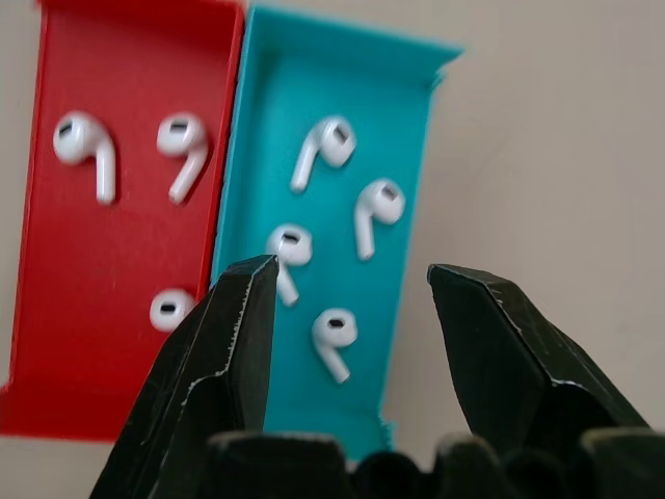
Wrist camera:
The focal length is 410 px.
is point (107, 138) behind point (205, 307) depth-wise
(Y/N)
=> Y
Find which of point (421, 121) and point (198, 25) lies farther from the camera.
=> point (421, 121)
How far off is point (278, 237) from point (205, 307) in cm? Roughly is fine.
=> 8
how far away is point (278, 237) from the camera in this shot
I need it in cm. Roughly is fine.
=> 15
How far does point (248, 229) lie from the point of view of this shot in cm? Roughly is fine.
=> 16
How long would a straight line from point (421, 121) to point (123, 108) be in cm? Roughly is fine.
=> 12
